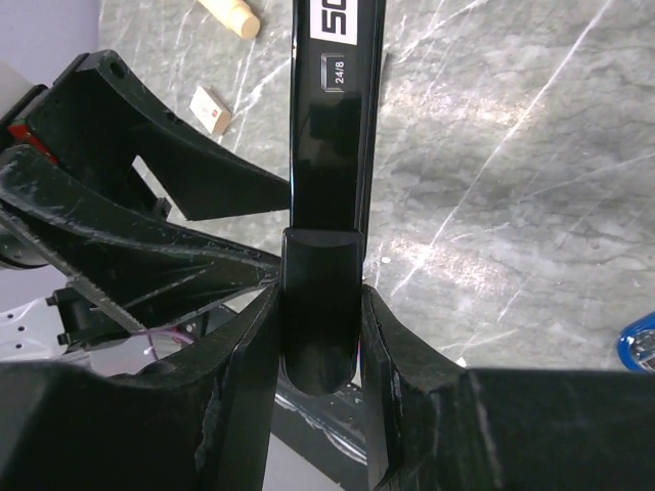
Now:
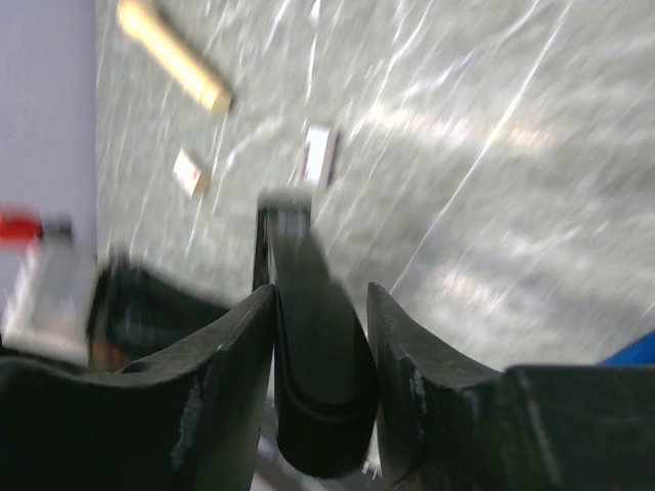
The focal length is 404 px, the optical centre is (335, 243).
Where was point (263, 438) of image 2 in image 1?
[283, 392]
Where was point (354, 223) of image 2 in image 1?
[402, 154]
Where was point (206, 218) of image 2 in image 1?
hidden
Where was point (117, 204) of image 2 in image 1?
hidden
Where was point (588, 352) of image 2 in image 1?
out of view
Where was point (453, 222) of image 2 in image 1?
[521, 145]
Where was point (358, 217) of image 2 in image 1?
[407, 147]
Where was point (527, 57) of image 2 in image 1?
out of view
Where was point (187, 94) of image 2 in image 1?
[207, 24]
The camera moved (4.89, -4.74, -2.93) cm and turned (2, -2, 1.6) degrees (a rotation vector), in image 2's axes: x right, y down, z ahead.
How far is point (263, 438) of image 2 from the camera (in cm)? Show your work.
Match in image 1: (283, 392)
Lens distortion: small
Corrected for the turn = (283, 392) rotated by (-2, 2, -1.6) degrees = (301, 409)
Shift in x = 301 - 263 = 38 px
Pixels from centre = 301 - 335 = -34 px
Depth = (focal length × move right - pixels from centre × move ahead) / shift = (404 × 4.89 - (-34) × (-2.93)) / 38 = (1975.56 - 99.62) / 38 = 1875.94 / 38 = 49.4 cm
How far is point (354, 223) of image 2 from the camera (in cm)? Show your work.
Match in image 1: (402, 154)
Lens distortion: small
Corrected for the turn = (402, 154) rotated by (-2, 2, -1.6) degrees = (414, 166)
Shift in x = 414 - 354 = 60 px
Pixels from centre = 414 - 335 = 79 px
Depth = (focal length × move right - pixels from centre × move ahead) / shift = (404 × 4.89 - 79 × (-2.93)) / 60 = (1975.56 - (-231.47)) / 60 = 2207.03 / 60 = 36.8 cm
